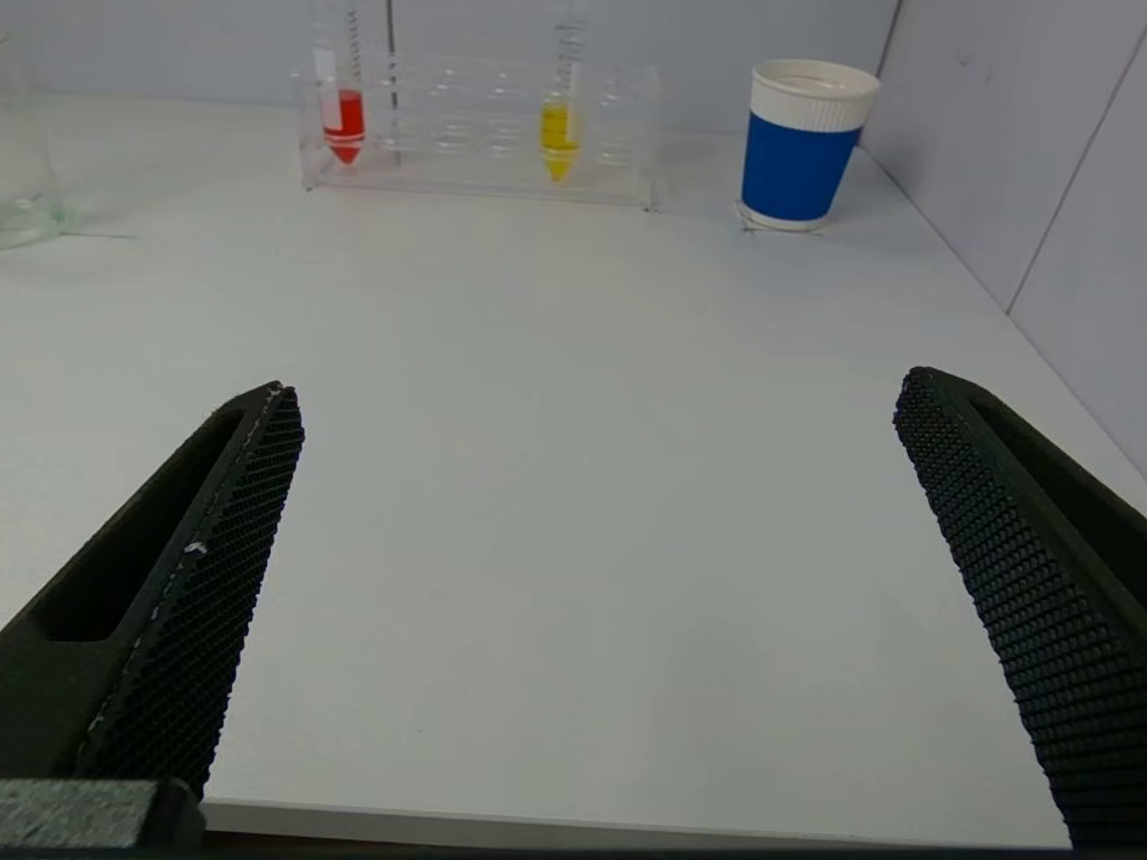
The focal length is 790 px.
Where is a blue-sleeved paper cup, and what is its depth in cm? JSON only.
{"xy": [815, 96], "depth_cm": 45.6}
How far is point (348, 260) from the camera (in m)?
0.451
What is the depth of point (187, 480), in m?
0.099
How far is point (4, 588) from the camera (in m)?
0.258
